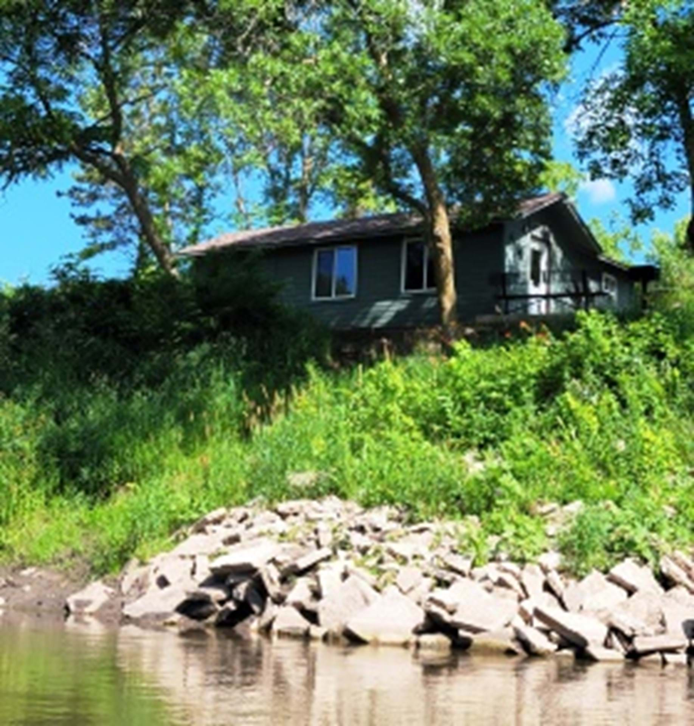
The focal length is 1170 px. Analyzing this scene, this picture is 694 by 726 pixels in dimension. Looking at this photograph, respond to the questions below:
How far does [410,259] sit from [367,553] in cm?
2353

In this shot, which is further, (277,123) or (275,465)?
(277,123)

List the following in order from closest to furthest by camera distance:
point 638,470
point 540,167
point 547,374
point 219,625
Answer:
point 219,625 < point 638,470 < point 547,374 < point 540,167

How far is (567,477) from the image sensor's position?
482 inches

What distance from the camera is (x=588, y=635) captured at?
891 cm

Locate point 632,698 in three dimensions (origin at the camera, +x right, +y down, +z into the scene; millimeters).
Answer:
(1707, 2009, 6992)

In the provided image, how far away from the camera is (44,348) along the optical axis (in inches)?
882

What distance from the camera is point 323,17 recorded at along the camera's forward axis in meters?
23.2

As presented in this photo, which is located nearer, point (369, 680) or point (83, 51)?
point (369, 680)

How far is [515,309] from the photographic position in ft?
106

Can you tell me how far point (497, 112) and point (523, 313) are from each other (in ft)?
28.2

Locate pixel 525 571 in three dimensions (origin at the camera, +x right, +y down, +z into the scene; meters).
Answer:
(1.54, 1.79, 10.05)

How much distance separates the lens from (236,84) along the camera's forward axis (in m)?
21.9

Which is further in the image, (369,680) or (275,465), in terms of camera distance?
(275,465)

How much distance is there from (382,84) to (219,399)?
8.41m

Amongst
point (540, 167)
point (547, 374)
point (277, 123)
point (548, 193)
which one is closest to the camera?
point (547, 374)

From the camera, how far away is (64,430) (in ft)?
53.9

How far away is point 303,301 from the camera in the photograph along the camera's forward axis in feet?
116

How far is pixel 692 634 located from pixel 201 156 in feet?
98.1

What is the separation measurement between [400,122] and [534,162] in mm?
4234

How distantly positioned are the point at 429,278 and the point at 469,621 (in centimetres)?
2448

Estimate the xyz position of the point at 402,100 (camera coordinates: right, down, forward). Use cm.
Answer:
(111, -523, 2323)

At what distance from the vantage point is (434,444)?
14.9 m
